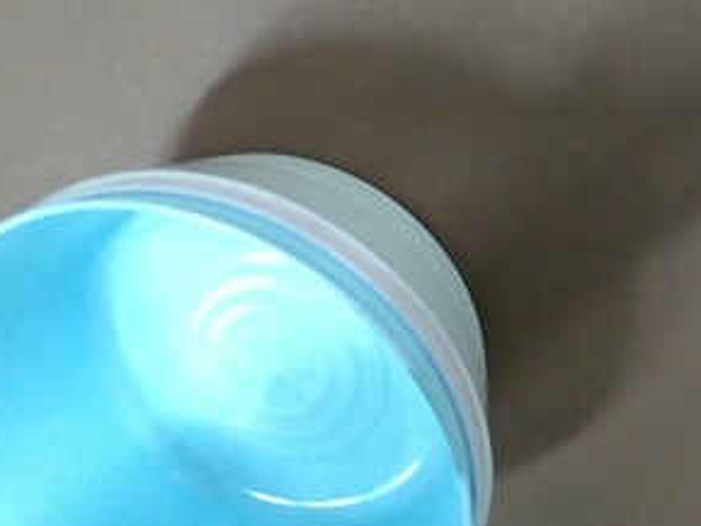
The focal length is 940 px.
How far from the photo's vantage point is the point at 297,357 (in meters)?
0.220

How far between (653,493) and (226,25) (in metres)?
0.148

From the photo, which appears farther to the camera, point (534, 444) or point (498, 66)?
point (534, 444)

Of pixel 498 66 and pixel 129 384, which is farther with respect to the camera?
pixel 129 384

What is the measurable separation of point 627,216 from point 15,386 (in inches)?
5.26

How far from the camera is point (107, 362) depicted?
0.226 meters

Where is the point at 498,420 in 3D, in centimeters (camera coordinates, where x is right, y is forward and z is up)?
(3.6, 22.7, -3.8)

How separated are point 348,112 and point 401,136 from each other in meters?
0.013

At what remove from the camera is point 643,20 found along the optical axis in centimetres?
17.8

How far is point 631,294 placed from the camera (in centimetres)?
20.3

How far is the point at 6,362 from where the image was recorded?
0.206 meters

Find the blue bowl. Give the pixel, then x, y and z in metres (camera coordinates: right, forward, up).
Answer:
(200, 427), at (-0.035, 0.233, -0.039)

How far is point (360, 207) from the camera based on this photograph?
19.1 cm

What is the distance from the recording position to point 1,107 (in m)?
0.239

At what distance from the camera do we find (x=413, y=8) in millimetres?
195

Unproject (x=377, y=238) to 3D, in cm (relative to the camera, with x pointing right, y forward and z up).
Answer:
(0.5, 18.0, 0.5)

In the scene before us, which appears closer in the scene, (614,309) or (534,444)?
(614,309)

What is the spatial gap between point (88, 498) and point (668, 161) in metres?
0.146

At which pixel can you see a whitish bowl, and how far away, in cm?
[406, 255], 18.5 cm
